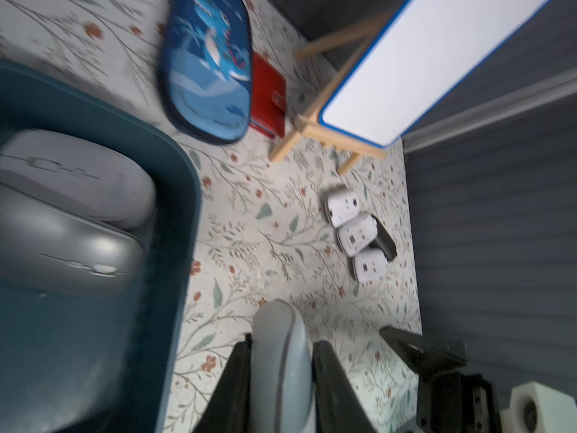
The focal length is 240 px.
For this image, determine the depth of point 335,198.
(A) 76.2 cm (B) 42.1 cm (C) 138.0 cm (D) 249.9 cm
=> B
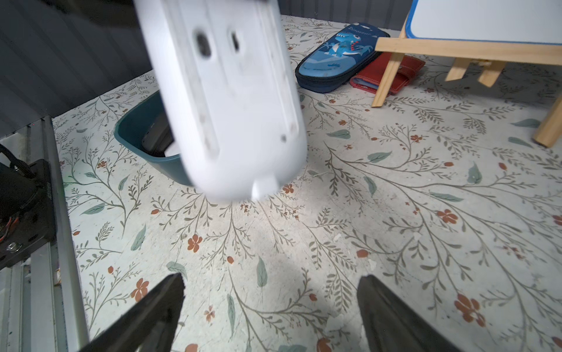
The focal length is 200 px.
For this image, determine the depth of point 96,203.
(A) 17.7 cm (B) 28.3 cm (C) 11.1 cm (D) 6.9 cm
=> B
